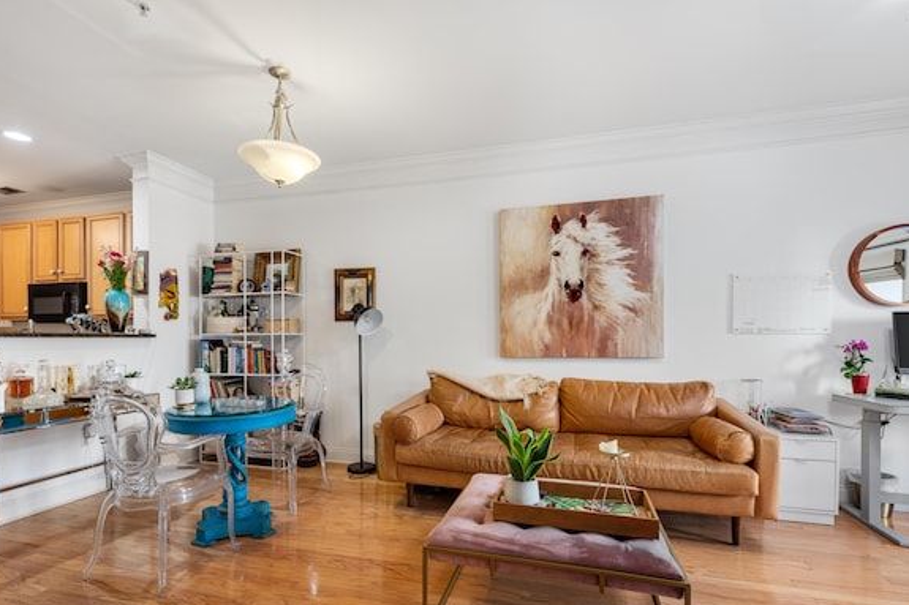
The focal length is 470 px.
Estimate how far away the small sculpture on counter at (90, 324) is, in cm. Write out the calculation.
Opposite edges: (65, 322), (108, 324)
Physical span ≈ 37.6 cm
Span in pixels = √((108 - 65)² + (324 - 322)²) = 43 px
Distance from the camera = focal length · physical span / span in pixels = 470 · 37.6 / 43 = 411.0 cm
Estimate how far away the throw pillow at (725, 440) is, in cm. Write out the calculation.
Opposite edges: (690, 425), (754, 456)
Physical span ≈ 40.6 cm
Span in pixels = √((754 - 690)² + (456 - 425)²) = 71 px
Distance from the camera = focal length · physical span / span in pixels = 470 · 40.6 / 71 = 268.8 cm
